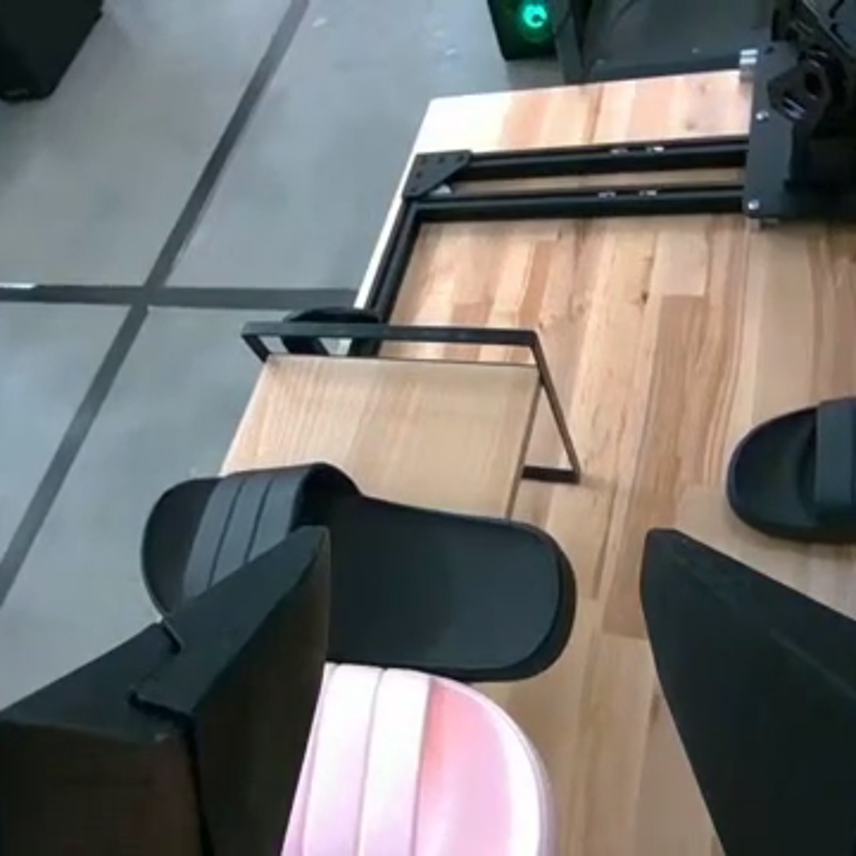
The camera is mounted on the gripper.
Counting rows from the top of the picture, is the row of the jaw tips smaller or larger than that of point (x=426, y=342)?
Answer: Larger
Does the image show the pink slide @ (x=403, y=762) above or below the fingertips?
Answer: Below
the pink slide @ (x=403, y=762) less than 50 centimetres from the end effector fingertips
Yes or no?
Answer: Yes
